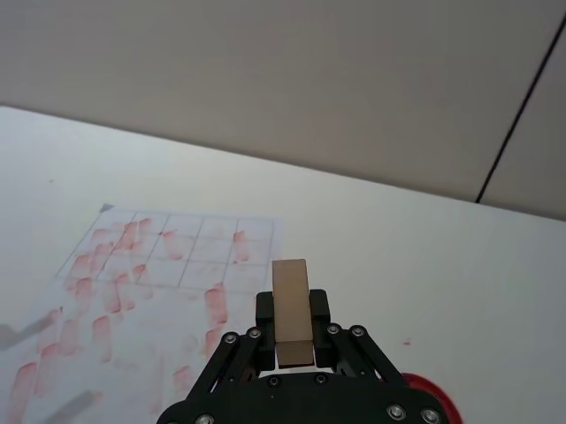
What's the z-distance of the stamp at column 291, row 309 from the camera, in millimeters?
164 millimeters.
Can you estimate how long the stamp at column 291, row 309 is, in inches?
2.0 inches.
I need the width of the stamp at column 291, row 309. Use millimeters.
17 millimeters.
